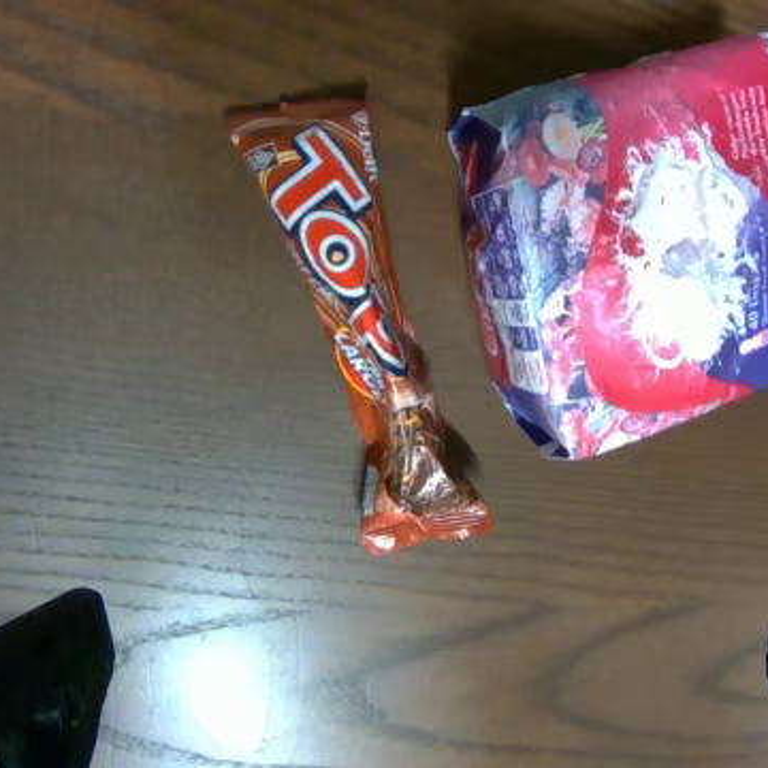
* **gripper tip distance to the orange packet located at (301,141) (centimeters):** 18.7
